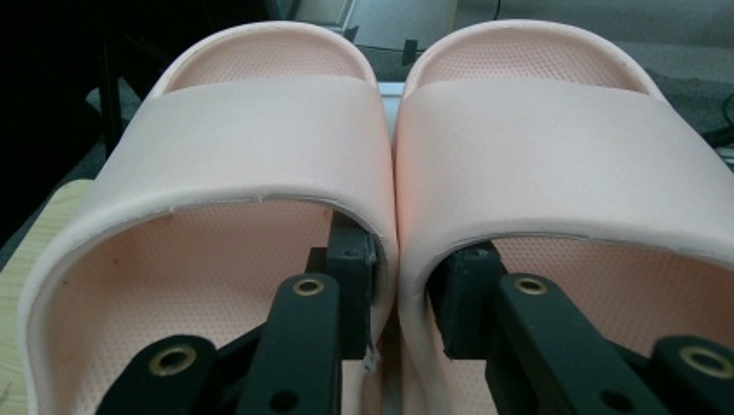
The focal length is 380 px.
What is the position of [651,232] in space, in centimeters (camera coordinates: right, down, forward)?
(5.5, 0.5, 7.2)

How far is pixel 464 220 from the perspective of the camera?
0.080 m

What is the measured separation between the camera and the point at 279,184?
83 millimetres

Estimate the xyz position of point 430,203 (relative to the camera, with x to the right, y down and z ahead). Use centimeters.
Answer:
(1.5, -0.1, 9.0)

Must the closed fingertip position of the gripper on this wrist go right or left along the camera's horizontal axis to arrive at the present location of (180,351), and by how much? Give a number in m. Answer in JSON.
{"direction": "left", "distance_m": 0.036}

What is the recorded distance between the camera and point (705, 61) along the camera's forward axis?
4.972 ft

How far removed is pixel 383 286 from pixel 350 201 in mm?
23

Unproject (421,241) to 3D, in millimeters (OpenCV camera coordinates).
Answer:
(13, 8, 86)

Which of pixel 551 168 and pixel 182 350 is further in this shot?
pixel 551 168

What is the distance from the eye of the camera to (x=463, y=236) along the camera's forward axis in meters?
0.080

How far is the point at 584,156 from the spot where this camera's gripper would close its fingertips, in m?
0.052

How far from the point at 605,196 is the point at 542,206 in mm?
13

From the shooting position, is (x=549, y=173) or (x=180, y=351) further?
(x=549, y=173)

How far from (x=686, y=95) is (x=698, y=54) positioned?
0.852 ft

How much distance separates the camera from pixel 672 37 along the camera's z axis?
1.599 meters

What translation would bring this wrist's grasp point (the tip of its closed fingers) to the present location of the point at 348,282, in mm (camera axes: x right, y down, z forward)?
(-12, 9, -35)

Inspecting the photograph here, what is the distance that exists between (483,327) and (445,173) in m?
0.036

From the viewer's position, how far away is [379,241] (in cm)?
8.9

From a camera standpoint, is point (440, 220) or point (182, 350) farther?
point (440, 220)

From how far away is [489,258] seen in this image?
0.247 feet

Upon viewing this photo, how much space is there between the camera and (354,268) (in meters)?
0.077

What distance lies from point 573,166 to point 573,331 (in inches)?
1.54

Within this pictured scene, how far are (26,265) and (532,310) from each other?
474 mm

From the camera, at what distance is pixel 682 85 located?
1.463 meters
